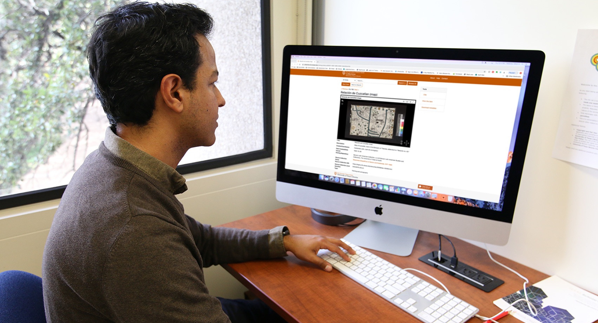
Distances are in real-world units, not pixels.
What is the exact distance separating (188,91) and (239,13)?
0.81m

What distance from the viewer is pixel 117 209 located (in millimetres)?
648

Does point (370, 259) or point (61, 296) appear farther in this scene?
point (370, 259)

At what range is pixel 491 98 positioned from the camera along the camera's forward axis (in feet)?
2.90

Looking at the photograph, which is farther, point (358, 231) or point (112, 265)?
point (358, 231)

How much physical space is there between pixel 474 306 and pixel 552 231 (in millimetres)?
354

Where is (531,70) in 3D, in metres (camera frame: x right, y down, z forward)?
(0.52, -0.20, 0.84)

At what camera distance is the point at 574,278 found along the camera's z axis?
0.96 meters

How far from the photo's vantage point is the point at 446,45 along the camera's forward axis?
1164 millimetres

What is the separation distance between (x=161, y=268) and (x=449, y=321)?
1.89ft

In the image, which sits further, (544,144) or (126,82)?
(544,144)

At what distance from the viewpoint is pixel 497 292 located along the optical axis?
2.94ft

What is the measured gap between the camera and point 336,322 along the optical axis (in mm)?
781

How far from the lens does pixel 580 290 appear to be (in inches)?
36.1

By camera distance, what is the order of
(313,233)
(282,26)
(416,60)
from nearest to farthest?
1. (416,60)
2. (313,233)
3. (282,26)

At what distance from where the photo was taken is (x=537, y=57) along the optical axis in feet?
2.73

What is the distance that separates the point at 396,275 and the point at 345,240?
0.74 ft

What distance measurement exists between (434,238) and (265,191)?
28.8 inches

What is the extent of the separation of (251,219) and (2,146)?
2.54 ft

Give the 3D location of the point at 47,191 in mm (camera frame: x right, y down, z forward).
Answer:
(-782, 92, 1170)

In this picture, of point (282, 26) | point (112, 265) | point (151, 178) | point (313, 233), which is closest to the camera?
point (112, 265)

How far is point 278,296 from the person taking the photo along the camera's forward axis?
869mm

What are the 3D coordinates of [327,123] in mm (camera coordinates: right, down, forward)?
(83, -111, 1080)
